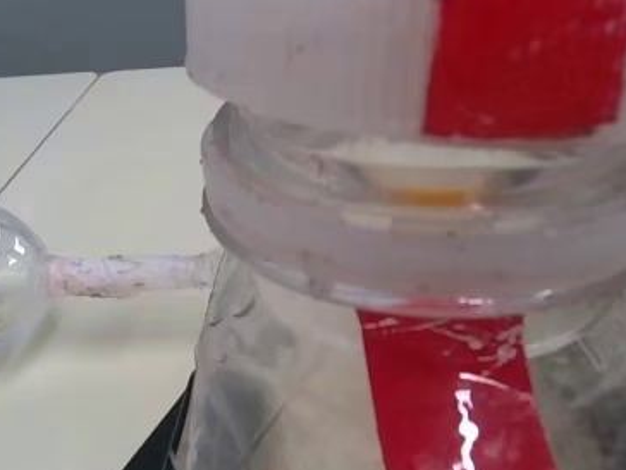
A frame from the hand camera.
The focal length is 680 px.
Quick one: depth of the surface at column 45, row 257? Around 26.4 cm.
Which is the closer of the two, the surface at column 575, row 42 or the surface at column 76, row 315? The surface at column 575, row 42 is closer to the camera.
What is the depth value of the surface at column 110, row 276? I'd say 25.5 cm.
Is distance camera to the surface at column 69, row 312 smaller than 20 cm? No
